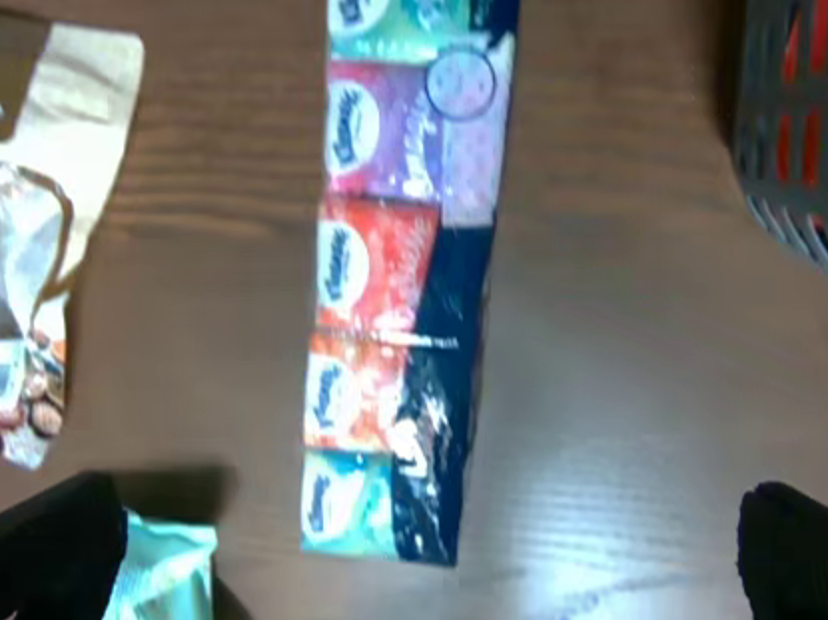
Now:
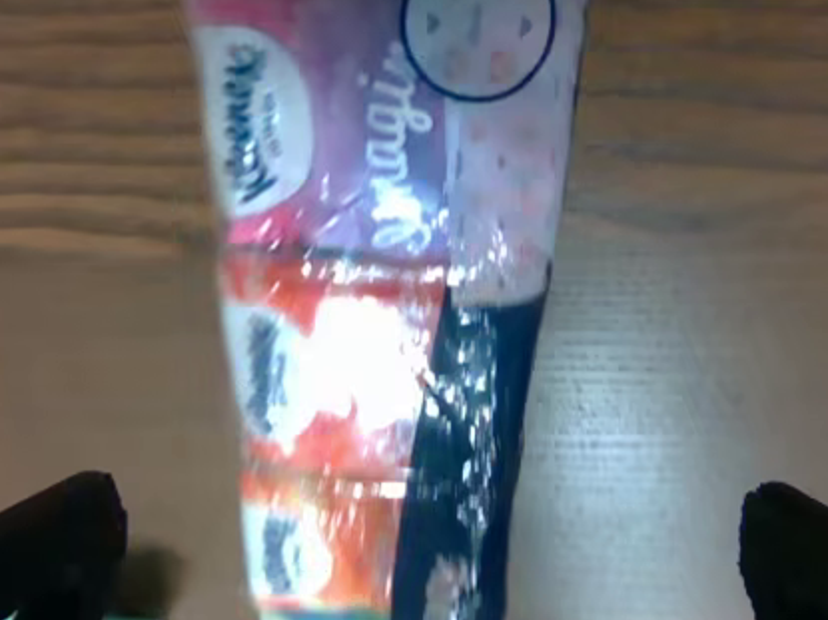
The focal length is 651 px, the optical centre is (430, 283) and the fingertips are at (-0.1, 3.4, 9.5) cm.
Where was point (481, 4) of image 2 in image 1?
[462, 75]
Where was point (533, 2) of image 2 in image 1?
[485, 76]
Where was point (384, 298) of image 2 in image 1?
[407, 219]
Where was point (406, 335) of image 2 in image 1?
[417, 242]
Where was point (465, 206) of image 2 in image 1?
[451, 172]
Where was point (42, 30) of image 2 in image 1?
[224, 99]
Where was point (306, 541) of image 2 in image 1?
[346, 382]
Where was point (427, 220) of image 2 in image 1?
[432, 179]
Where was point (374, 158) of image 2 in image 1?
[408, 145]
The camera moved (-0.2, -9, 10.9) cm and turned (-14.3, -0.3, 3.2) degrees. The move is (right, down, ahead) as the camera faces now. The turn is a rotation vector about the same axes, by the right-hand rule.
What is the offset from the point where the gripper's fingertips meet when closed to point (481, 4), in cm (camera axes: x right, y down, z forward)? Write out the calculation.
Match in image 1: (462, 75)
Lens distortion: small
With the camera's turn undone = (462, 75) rotated by (14.3, 0.3, -3.2) degrees = (452, -126)
Parallax in y = -126 - 4 = -130 px
Pixels from centre = -126 - 283 = -409 px
Depth = (focal length * move down - pixels from centre * move ahead) / parallax = (651 * (-9) - (-409) * 10.9) / (-130) = (-5859 - (-4458.1)) / (-130) = -1400.9 / (-130) = 10.8 cm
Right of the camera = (x - centre x) * depth / focal length = (481 - 430) * 10.8 / 651 = 0.8 cm
Down from the camera = (y - centre y) * depth / focal length = (4 - 283) * 10.8 / 651 = -4.6 cm
From the fingertips = (right, down, depth) - fingertips = (0.8, -4.6, 10.8) - (-0.1, 3.4, 9.5) = (0.9, -8.0, 1.3) cm
Between the fingers? no
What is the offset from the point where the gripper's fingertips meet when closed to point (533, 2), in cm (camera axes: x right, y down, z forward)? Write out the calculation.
Match in image 1: (485, 76)
Lens distortion: small
With the camera's turn undone = (485, 76) rotated by (14.3, 0.3, -3.2) degrees = (477, -126)
Parallax in y = -126 - 2 = -128 px
Pixels from centre = -126 - 283 = -409 px
Depth = (focal length * move down - pixels from centre * move ahead) / parallax = (651 * (-9) - (-409) * 10.9) / (-128) = (-5859 - (-4458.1)) / (-128) = -1400.9 / (-128) = 10.9 cm
Right of the camera = (x - centre x) * depth / focal length = (533 - 430) * 10.9 / 651 = 1.7 cm
Down from the camera = (y - centre y) * depth / focal length = (2 - 283) * 10.9 / 651 = -4.7 cm
From the fingertips = (right, down, depth) - fingertips = (1.7, -4.7, 10.9) - (-0.1, 3.4, 9.5) = (1.8, -8.1, 1.4) cm
Between the fingers? no
